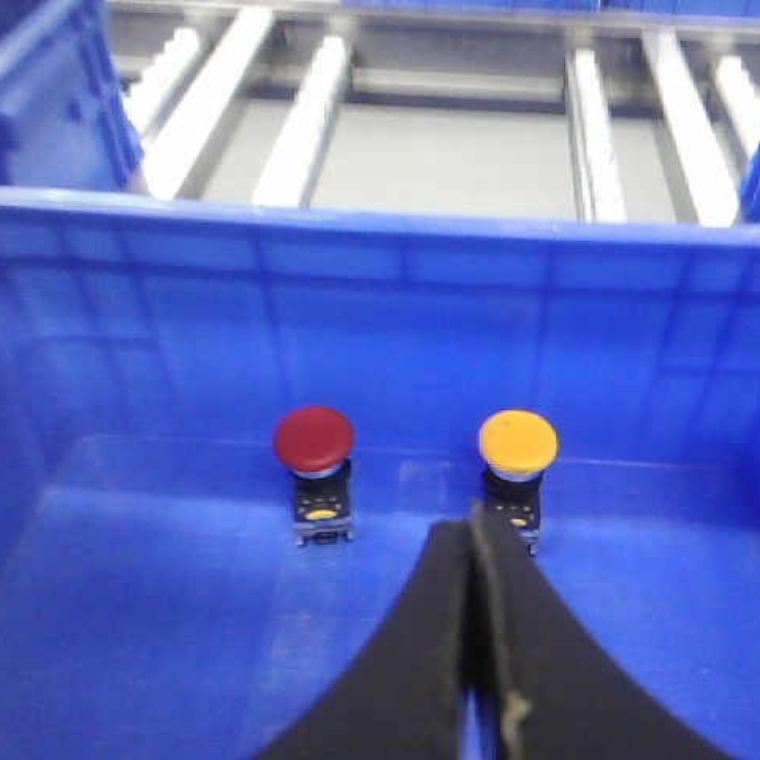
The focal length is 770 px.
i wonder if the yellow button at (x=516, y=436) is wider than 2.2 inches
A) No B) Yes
A)
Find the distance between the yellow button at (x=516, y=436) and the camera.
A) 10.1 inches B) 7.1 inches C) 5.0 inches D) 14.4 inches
D)
